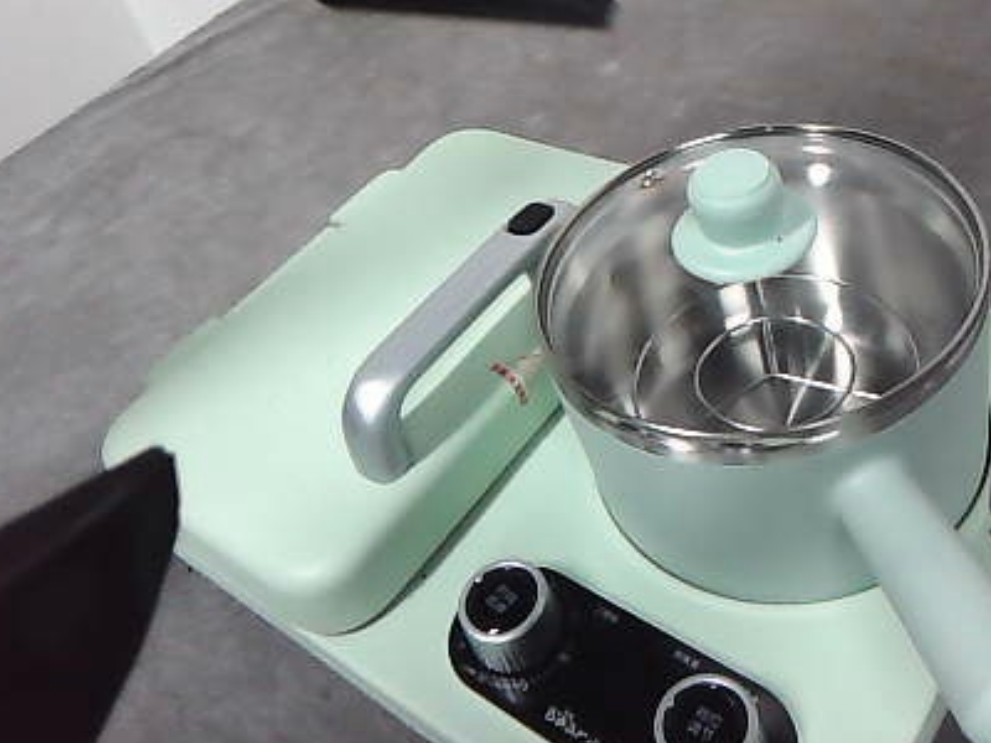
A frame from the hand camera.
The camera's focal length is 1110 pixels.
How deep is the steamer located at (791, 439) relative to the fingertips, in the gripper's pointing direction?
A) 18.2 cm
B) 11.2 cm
A
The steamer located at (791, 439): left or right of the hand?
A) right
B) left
A
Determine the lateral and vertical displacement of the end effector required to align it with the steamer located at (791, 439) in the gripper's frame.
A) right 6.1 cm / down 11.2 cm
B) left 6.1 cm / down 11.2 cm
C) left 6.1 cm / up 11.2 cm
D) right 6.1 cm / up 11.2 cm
A
